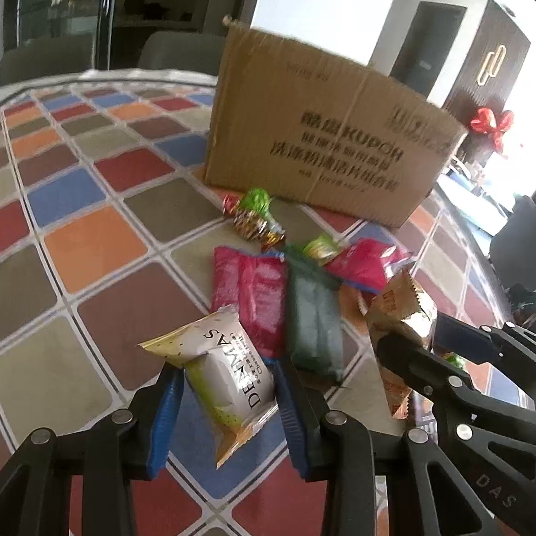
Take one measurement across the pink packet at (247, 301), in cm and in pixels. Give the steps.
Real size ~ 4.5 cm
Opposite edges: (212, 301), (284, 303)
Apparent size = sqrt((284 - 212)**2 + (303 - 301)**2) = 72 px
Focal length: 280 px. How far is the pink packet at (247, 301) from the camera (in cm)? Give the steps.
Distance = focal length * real size / apparent size = 280 * 4.5 / 72 = 17.5 cm
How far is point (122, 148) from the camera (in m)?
0.269
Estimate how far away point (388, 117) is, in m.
0.167
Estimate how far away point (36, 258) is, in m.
0.173
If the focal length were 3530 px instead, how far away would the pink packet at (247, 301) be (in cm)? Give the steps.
Distance = focal length * real size / apparent size = 3530 * 4.5 / 72 = 220.6 cm
